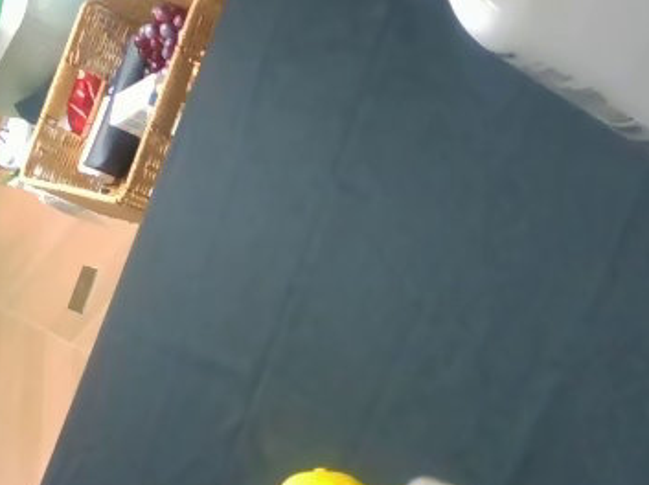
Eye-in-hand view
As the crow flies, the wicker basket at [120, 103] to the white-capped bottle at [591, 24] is 1073 mm.
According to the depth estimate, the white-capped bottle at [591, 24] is 341 mm from the camera.
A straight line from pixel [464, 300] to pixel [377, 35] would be 197 mm long.
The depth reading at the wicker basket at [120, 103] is 1359 mm.
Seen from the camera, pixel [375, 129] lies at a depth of 588 mm.
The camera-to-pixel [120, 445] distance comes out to 669 mm.
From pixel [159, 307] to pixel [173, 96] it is 522 mm.
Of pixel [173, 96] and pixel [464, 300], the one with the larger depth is pixel [173, 96].
